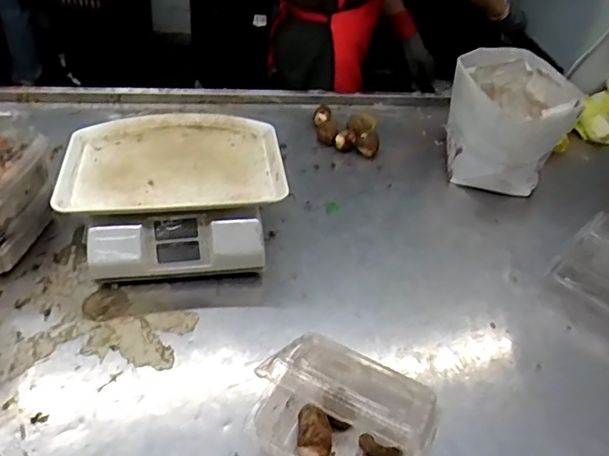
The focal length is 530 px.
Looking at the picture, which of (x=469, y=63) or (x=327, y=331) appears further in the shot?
(x=469, y=63)

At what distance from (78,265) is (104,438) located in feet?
0.908

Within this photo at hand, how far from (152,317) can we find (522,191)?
0.684m

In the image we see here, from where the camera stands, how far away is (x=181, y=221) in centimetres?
70.5

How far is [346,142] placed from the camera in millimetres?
1033

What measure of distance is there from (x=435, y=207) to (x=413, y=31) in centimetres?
93.2

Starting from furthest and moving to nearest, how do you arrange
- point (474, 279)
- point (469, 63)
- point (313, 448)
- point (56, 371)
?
1. point (469, 63)
2. point (474, 279)
3. point (56, 371)
4. point (313, 448)

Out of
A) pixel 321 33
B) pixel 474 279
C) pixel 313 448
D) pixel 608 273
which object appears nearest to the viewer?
pixel 313 448

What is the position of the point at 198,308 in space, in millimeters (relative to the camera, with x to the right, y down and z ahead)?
(-142, 108, 707)

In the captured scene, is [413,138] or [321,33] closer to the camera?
[413,138]

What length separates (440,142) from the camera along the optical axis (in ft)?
3.464

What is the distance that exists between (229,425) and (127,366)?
14.8 centimetres

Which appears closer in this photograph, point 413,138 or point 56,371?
point 56,371

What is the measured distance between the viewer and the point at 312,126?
1.087 metres

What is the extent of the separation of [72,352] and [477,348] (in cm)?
50.8

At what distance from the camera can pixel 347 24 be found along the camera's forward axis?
4.482ft

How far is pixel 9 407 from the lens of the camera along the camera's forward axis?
582 mm

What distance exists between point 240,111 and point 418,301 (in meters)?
0.600

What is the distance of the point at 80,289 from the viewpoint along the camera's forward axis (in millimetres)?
717

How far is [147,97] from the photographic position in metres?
1.107

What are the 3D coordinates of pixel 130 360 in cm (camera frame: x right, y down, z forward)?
(-21.1, 16.0, 63.8)

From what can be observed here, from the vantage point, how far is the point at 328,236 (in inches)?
32.91

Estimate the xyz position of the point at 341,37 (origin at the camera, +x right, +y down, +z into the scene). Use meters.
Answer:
(0.095, -0.496, 1.370)
